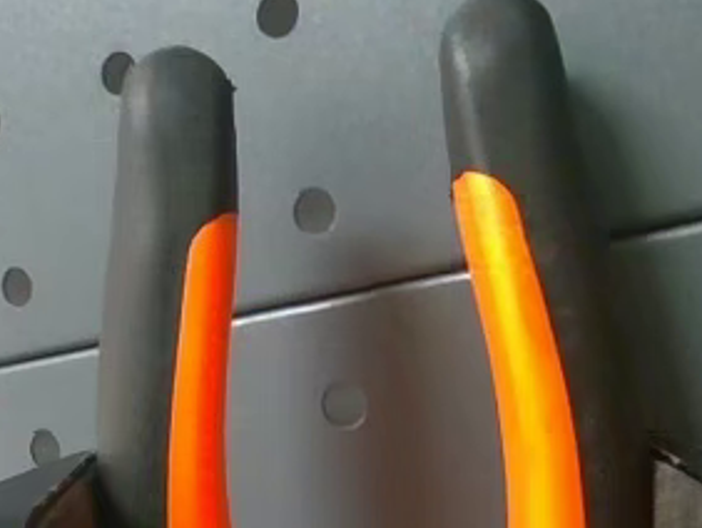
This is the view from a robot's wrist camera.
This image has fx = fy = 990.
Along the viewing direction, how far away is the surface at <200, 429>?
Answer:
8.9 cm
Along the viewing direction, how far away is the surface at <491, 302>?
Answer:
9.3 cm
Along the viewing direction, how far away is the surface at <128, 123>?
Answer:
9.9 cm
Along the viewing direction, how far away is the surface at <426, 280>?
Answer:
12.2 cm
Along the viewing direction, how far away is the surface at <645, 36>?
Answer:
11.4 cm
